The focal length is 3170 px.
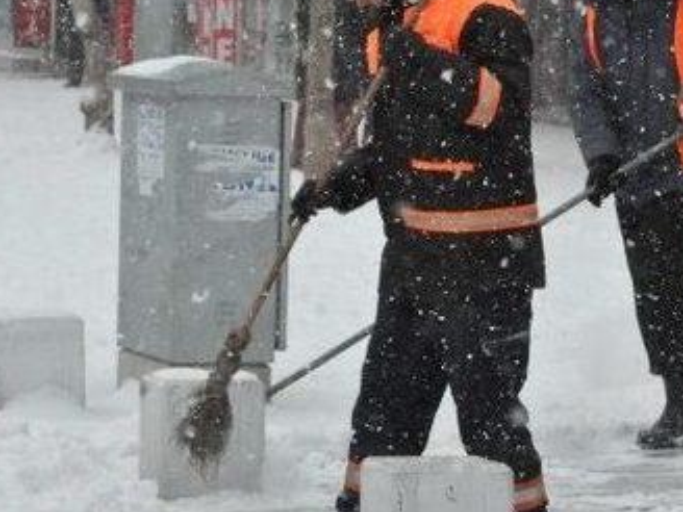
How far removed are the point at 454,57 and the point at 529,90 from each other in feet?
1.14

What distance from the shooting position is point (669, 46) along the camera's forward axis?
954cm

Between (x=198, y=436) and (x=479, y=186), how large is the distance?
1.25 meters

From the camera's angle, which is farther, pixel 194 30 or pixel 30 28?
pixel 30 28

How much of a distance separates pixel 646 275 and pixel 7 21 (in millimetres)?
31842

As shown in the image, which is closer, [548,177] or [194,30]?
[548,177]

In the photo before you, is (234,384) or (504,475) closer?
(504,475)

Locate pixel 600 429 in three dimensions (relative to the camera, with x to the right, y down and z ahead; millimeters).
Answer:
(838, 562, 10236)

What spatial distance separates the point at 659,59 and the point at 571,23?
18.2m

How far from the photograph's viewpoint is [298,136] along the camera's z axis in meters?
20.9

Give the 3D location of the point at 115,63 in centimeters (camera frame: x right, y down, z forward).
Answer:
(-239, -204, 3353)

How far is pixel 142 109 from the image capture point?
35.6ft

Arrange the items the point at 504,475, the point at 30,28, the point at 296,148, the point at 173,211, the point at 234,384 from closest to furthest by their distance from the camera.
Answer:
the point at 504,475 < the point at 234,384 < the point at 173,211 < the point at 296,148 < the point at 30,28

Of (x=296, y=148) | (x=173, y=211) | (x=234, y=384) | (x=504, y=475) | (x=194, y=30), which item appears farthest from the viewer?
(x=194, y=30)

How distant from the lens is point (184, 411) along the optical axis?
871 cm

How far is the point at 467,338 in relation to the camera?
773 centimetres

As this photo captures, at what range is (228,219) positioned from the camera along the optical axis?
10.7 meters

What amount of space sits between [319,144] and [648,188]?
1028 cm

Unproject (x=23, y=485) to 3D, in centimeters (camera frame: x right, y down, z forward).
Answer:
(-86, 62, 862)

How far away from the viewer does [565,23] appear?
27.8 meters

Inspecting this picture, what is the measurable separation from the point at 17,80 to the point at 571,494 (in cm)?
2883

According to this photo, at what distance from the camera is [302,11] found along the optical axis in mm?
21965

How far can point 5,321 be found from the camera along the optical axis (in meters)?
10.2
